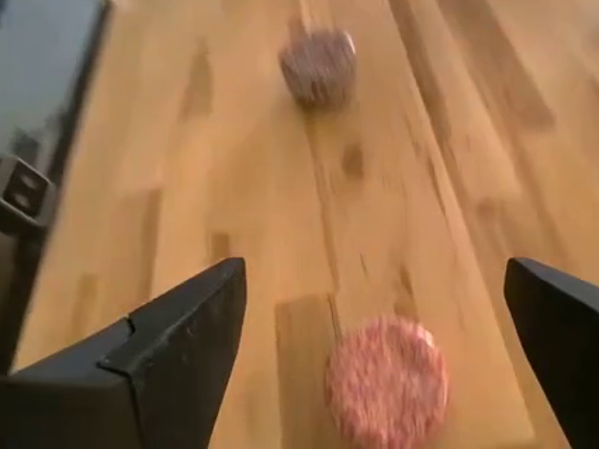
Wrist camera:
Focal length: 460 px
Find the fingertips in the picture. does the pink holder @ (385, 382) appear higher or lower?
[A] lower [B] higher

[A] lower

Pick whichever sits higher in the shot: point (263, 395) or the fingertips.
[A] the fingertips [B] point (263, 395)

[A] the fingertips

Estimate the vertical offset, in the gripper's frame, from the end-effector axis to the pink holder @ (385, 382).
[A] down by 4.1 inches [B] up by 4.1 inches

[A] down by 4.1 inches

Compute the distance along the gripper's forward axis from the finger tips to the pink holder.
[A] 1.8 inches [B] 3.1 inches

[B] 3.1 inches

